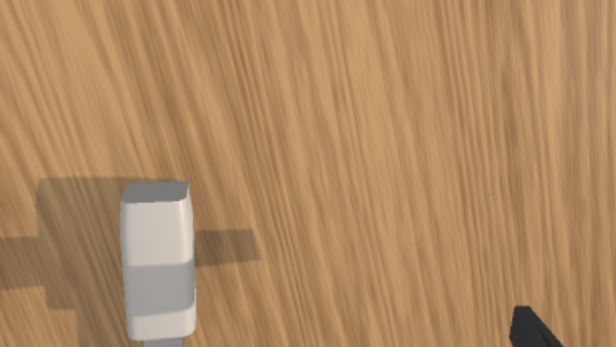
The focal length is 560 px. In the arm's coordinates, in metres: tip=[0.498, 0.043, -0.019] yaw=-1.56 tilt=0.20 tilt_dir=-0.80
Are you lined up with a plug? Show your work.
Plug: at (159, 273)
Going straight down, the gripper lands at: (244, 263)
Error right in the image ≈ -0.017 m
Error up in the image ≈ 0.006 m
Image right, in the arm's axes = (cos(yaw), sin(yaw)) = (cos(-1.56), sin(-1.56)) = (0.011, -1.000)
Image up, in the arm's axes = (-sin(yaw), cos(yaw)) = (1.000, 0.011)
Move = error right × image right + error up × image up = -0.017 × (0.011, -1.000) + 0.006 × (1.000, 0.011) = (0.006, 0.017) m
New position = tip + move = (0.498, 0.043) + (0.006, 0.017) = (0.504, 0.060) m
Distance to move = √(0.006² + 0.017²) = 0.018 m
Lined up (within 0.02 m)? 0.018 < 0.02, so yes
